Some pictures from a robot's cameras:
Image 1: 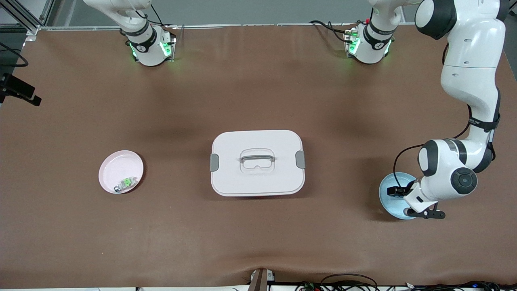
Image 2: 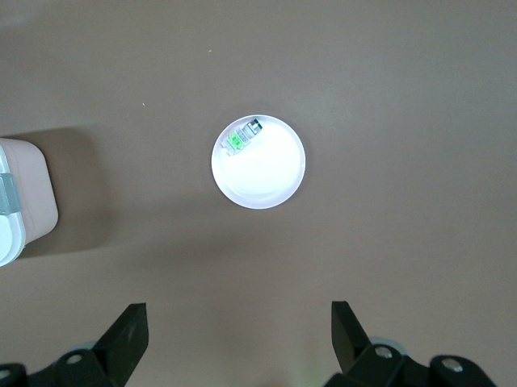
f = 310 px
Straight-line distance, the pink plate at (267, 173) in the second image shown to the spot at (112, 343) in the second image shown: 53.2 cm.
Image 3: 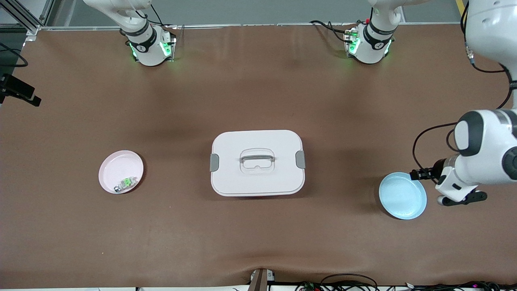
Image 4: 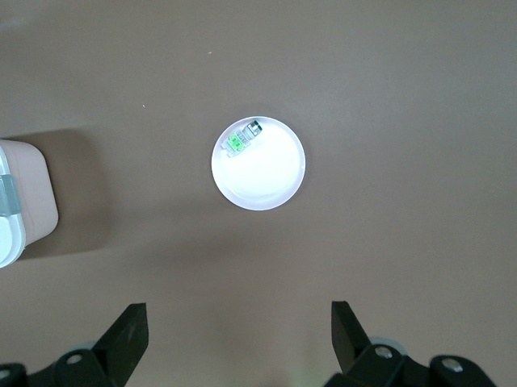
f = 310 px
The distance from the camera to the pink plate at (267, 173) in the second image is 63.2 cm.
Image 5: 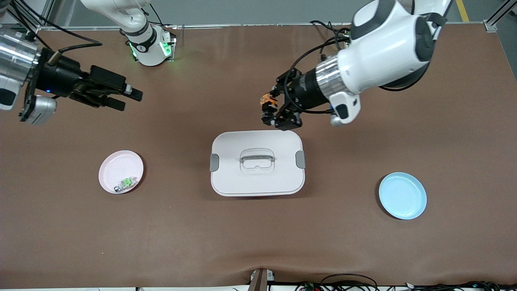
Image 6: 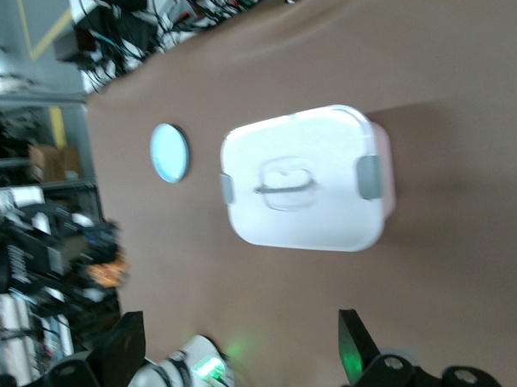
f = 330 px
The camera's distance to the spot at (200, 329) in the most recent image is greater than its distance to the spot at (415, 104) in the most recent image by 54.9 cm.
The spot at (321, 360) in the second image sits 69.3 cm from the camera.
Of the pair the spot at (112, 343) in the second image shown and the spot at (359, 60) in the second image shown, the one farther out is the spot at (359, 60) in the second image shown.
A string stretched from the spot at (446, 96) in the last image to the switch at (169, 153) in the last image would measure 80.1 cm.
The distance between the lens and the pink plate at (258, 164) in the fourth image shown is 63.1 cm.
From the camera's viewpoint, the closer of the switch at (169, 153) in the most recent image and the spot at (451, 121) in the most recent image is the spot at (451, 121) in the most recent image.
